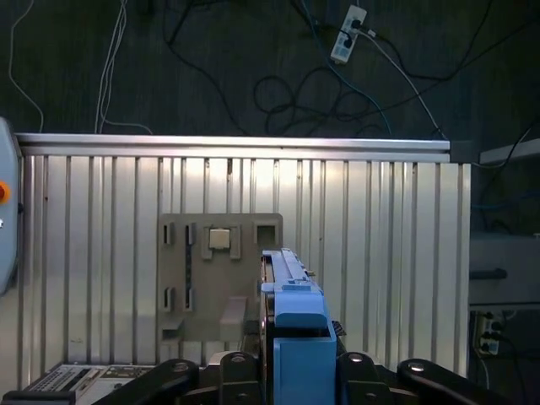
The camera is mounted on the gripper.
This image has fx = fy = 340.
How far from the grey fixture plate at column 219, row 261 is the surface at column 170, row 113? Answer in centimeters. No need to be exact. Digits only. 103
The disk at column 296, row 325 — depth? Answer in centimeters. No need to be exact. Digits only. 12
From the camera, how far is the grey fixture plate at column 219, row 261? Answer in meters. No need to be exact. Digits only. 0.57
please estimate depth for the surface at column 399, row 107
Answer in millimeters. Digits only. 1413
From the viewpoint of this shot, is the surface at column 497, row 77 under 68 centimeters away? No
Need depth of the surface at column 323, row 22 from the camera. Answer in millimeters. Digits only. 1398
